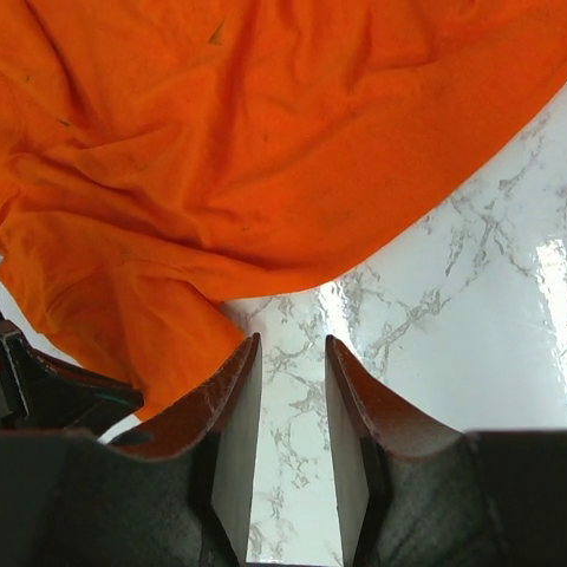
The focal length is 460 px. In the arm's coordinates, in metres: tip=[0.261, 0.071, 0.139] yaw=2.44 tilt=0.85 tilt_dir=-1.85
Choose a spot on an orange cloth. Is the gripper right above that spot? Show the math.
Orange cloth: at (173, 158)
Going straight down, the gripper lands at: (388, 298)
Offset right in the picture ≈ -0.140 m
Offset up in the picture ≈ 0.086 m
Picture right, in the arm's axes = (cos(yaw), sin(yaw)) = (cos(2.44), sin(2.44)) = (-0.764, 0.645)
Picture up, in the arm's axes = (-sin(yaw), cos(yaw)) = (-0.645, -0.764)
Move = offset right × picture right + offset up × picture up = -0.140 × (-0.764, 0.645) + 0.086 × (-0.645, -0.764) = (0.051, -0.156) m
New position = tip + move = (0.261, 0.071) + (0.051, -0.156) = (0.312, -0.085) m
Distance to move = √(0.051² + (-0.156)²) = 0.164 m
Lined up (within 0.02 m)? 0.164 ≥ 0.02, so no
